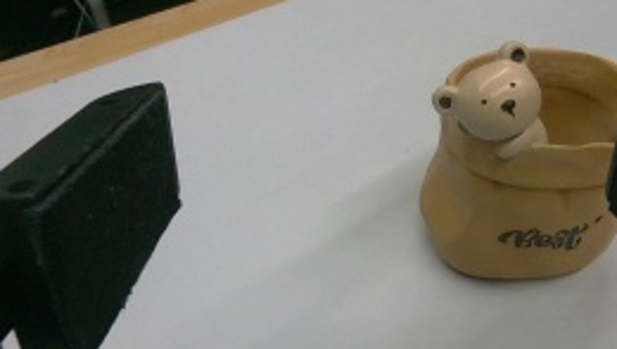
<question>Range to the pot near (525, 193)?</question>
<answer>In camera coordinates, the pot near (525, 193) has a depth of 18.2 centimeters.</answer>
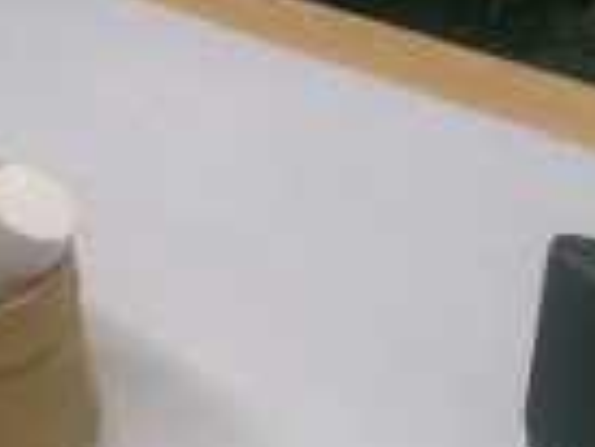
<question>Range to the spot at pixel (536, 145)?</question>
<answer>In camera coordinates, the spot at pixel (536, 145) has a depth of 45.1 centimeters.</answer>
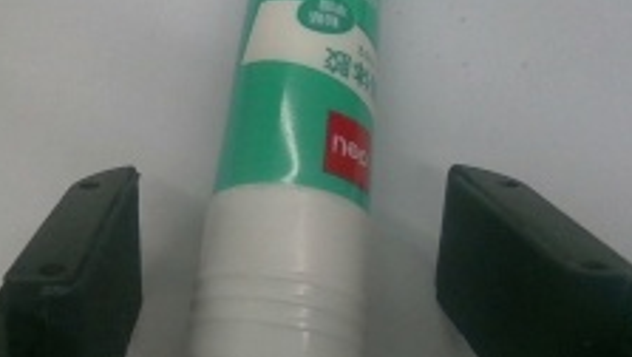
<question>Range to the spot at pixel (75, 26)?</question>
<answer>In camera coordinates, the spot at pixel (75, 26) has a depth of 12.4 centimeters.</answer>
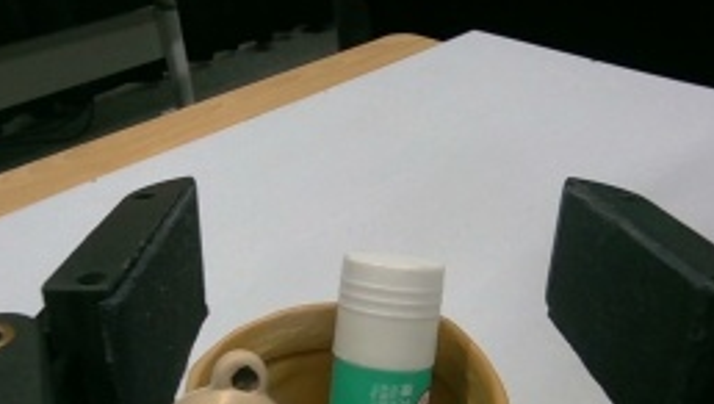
<question>Range to the green glue stick near (377, 397)?</question>
<answer>In camera coordinates, the green glue stick near (377, 397) has a depth of 14.0 centimeters.</answer>
